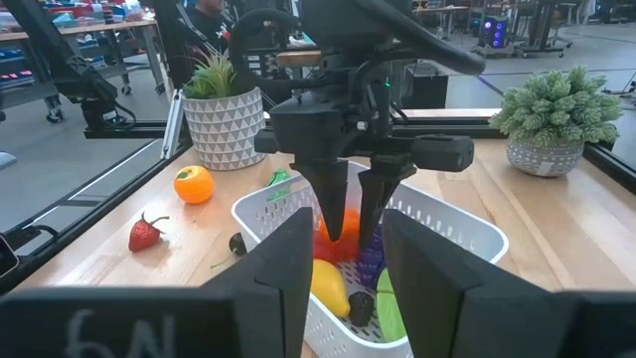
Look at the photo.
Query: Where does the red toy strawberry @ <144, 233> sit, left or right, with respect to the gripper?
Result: Left
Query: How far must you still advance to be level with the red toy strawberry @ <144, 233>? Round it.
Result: 23 cm
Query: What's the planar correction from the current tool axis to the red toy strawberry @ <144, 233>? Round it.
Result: Left by 21 cm, down by 14 cm
